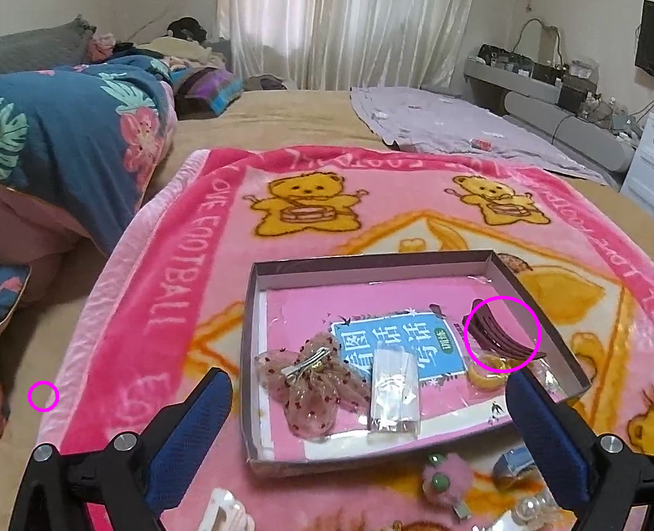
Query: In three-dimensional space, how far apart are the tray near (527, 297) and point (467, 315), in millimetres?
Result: 79mm
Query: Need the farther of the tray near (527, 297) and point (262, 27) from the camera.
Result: point (262, 27)
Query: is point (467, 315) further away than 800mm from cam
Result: no
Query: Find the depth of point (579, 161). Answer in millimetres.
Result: 1430mm
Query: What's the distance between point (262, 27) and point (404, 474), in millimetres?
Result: 2829mm
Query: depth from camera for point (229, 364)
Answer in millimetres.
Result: 308mm
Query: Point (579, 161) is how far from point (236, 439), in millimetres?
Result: 2020mm
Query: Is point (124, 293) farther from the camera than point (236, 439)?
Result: yes
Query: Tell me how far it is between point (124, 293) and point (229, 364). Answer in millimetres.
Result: 192mm
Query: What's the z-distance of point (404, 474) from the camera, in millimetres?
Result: 217mm
